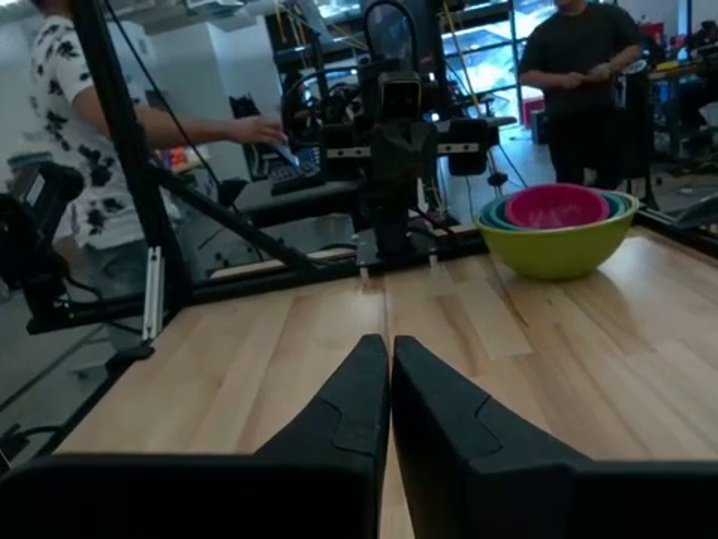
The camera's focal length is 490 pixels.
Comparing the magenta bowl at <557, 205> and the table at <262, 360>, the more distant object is the magenta bowl.
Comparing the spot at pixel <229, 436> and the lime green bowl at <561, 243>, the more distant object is the lime green bowl at <561, 243>.
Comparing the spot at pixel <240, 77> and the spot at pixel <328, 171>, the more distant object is the spot at pixel <240, 77>.
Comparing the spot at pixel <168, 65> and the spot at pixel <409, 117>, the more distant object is the spot at pixel <168, 65>.
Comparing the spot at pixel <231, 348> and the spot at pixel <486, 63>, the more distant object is the spot at pixel <486, 63>.
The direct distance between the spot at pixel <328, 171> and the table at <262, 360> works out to 9.1 inches.
